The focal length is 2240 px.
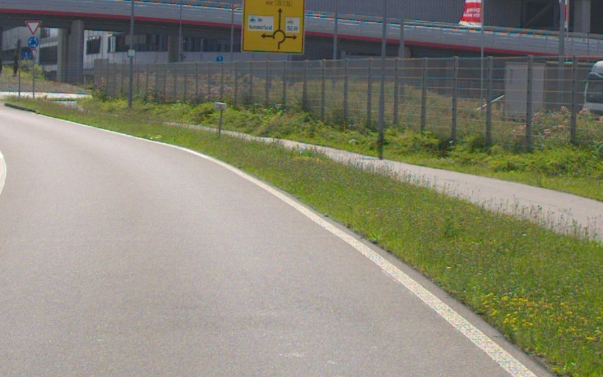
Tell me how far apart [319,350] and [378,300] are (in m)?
2.76

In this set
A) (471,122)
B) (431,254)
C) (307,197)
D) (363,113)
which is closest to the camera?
(431,254)

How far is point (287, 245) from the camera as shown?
64.6ft

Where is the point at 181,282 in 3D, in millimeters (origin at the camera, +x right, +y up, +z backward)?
(-874, -679, -16318)

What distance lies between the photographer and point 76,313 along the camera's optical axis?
1425 cm

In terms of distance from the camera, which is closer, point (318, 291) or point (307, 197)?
point (318, 291)

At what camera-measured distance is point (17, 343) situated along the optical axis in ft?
41.2

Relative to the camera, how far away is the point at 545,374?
11523mm

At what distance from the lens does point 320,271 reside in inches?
679

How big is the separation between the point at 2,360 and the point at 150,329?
5.15ft

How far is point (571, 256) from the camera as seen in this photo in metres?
19.2

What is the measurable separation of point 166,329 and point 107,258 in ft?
16.7

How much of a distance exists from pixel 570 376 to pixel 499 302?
270 cm

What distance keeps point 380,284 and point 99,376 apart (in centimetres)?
515

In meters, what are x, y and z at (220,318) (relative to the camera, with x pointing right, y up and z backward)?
(-0.50, -0.80, -13.96)

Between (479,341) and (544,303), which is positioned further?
(544,303)

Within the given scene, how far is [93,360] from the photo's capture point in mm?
12058

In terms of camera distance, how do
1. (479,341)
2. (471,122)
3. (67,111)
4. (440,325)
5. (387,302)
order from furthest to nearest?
1. (67,111)
2. (471,122)
3. (387,302)
4. (440,325)
5. (479,341)

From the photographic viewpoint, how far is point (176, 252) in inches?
748

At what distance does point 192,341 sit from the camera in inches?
501

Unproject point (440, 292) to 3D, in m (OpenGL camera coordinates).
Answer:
(0.97, -0.72, -15.70)

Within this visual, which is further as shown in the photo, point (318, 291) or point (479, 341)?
point (318, 291)

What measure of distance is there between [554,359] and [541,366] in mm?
535
